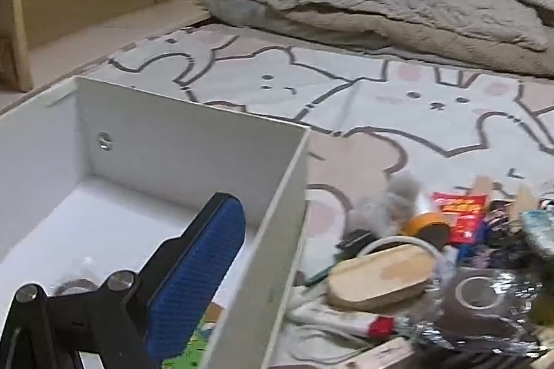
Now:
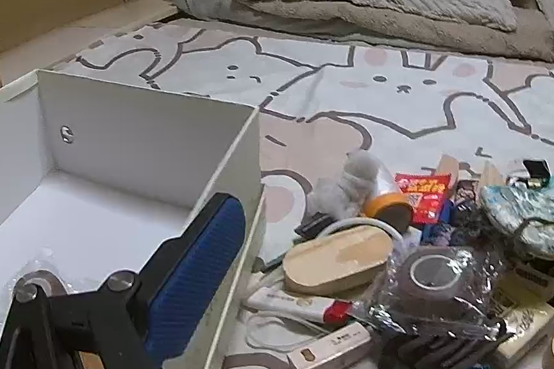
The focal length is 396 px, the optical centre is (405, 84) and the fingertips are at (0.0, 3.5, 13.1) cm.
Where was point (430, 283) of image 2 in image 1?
[475, 303]
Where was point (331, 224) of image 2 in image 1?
[373, 242]
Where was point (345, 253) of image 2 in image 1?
[388, 270]
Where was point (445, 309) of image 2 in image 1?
[487, 326]
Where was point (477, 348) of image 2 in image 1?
[515, 364]
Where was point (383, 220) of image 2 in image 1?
[424, 239]
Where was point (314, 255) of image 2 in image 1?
[359, 272]
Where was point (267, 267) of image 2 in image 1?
[310, 282]
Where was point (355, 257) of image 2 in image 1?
[398, 275]
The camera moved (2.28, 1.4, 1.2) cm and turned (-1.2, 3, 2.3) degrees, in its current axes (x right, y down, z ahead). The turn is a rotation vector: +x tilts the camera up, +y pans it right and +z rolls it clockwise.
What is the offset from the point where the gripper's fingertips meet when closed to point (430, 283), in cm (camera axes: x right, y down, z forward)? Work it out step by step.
In image 1: (475, 303)
Lens distortion: too large to triangulate
Estimated depth ≈ 20.7 cm
Right of the camera ≈ 1.4 cm
Down from the camera ≈ 11.5 cm
Offset = (right, down, depth) − fingertips = (1.4, 11.5, 20.7) − (0.0, 3.5, 13.1) = (1.4, 8.0, 7.6) cm
Is that point where the fingertips would close? no
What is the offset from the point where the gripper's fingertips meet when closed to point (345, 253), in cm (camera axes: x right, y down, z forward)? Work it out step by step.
In image 1: (388, 270)
Lens distortion: too large to triangulate
Estimated depth ≈ 27.6 cm
Right of the camera ≈ -4.6 cm
Down from the camera ≈ 12.7 cm
Offset = (right, down, depth) − fingertips = (-4.6, 12.7, 27.6) − (0.0, 3.5, 13.1) = (-4.6, 9.2, 14.5) cm
Is that point where the fingertips would close? no
